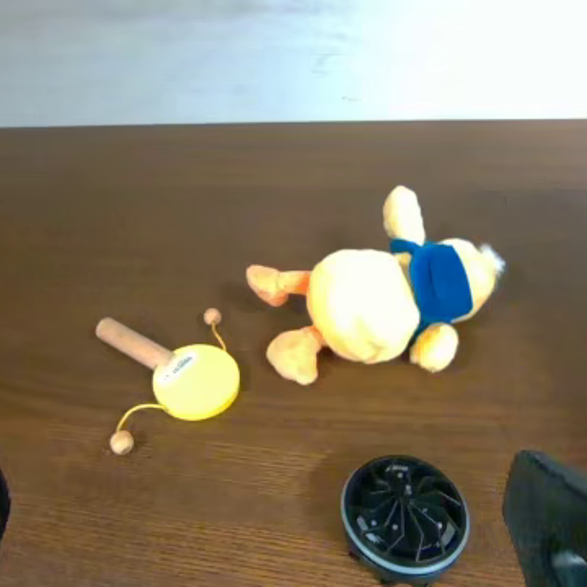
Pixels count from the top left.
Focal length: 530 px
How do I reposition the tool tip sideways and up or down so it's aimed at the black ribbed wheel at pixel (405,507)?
Right 61 mm; down 103 mm.
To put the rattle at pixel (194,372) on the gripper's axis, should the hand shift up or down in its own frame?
Down.
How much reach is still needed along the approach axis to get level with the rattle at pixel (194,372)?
About 186 mm.
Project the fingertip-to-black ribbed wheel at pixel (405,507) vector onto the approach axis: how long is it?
About 87 mm.
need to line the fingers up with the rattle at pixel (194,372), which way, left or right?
Left.
